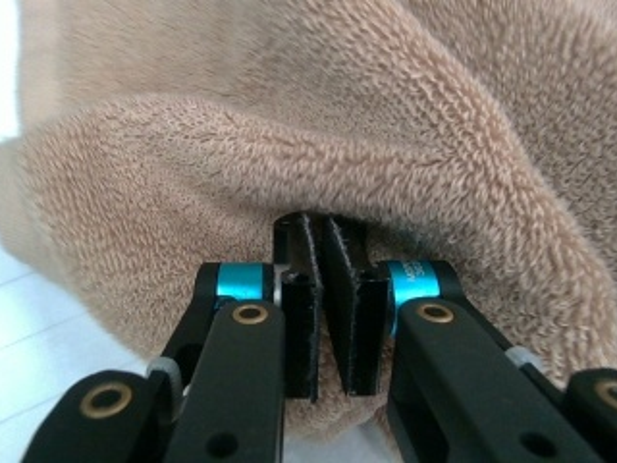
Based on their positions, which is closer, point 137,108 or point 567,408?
point 567,408

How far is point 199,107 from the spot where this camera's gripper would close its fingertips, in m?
0.051

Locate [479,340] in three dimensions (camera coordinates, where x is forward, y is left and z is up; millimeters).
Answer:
(67, -26, -17)

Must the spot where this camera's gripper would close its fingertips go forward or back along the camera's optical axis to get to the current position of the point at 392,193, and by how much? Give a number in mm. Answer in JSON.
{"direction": "back", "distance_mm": 22}

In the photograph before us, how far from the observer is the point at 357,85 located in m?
0.093

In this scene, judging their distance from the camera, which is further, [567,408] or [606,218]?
[606,218]

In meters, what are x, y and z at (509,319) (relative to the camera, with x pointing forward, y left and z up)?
(0.091, -0.041, -0.018)

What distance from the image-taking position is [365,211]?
9.5 centimetres

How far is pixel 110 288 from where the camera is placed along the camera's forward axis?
0.096 metres

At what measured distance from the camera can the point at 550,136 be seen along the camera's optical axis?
0.118 metres

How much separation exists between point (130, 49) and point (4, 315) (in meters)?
0.108

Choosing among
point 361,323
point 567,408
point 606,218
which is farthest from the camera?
point 606,218

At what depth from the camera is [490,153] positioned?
86mm

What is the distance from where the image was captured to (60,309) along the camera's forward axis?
0.379 feet

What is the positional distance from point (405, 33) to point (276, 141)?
3.6 centimetres

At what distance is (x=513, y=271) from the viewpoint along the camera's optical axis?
8.8cm

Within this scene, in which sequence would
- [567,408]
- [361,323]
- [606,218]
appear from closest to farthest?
[567,408] → [361,323] → [606,218]

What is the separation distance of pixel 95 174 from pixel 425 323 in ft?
0.286

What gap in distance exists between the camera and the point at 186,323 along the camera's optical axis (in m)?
0.075

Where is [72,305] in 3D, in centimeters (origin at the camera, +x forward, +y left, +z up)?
(11.6, 6.9, -2.2)

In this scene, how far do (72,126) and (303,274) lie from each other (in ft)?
0.249

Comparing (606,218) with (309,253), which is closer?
(309,253)

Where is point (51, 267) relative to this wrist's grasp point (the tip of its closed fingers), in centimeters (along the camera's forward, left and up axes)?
(0.6, 7.6, -0.4)

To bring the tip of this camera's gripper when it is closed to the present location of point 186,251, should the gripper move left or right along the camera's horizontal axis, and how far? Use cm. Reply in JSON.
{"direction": "left", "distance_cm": 3.0}

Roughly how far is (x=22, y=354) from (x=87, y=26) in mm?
131

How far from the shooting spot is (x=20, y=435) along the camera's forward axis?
10.0 cm

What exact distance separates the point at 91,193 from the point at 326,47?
68mm
